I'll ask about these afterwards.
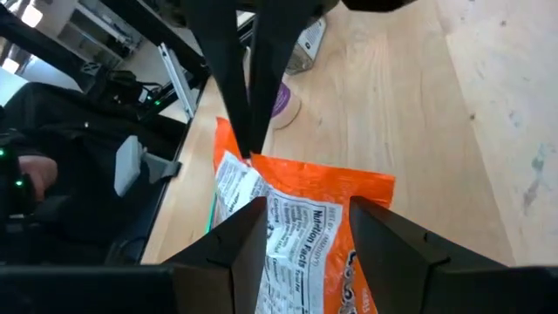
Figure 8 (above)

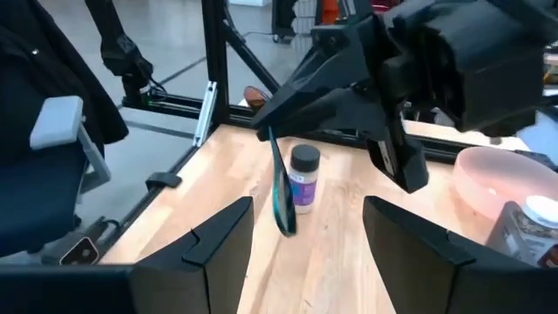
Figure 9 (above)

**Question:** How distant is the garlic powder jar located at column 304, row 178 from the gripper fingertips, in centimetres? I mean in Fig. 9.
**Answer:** about 31.9cm

